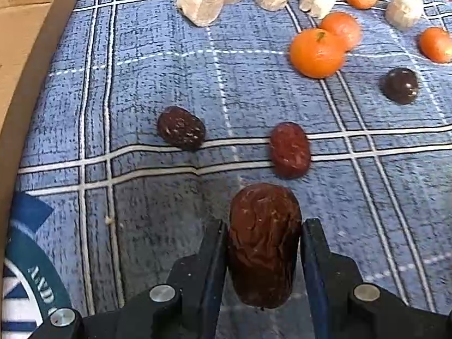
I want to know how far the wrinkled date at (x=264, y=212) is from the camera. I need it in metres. 0.109 metres, roughly.
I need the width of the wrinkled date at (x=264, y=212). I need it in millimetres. The wrinkled date at (x=264, y=212): about 23 millimetres.
